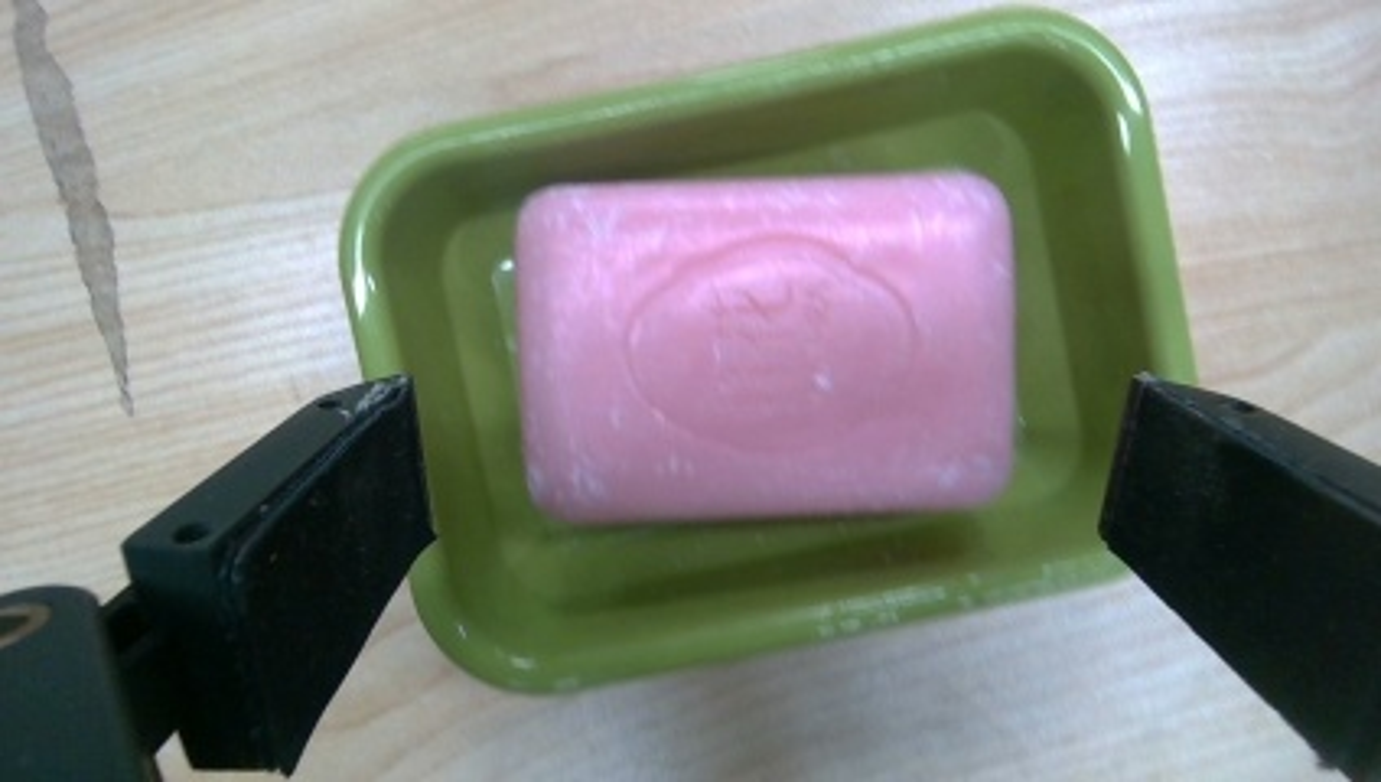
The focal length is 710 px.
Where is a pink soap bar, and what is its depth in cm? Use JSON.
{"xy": [767, 343], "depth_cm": 10.2}
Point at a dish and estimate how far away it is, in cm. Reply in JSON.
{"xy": [392, 246], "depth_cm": 11.3}
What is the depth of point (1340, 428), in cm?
14.9
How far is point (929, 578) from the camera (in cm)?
11.4
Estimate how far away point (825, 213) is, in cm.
10.2
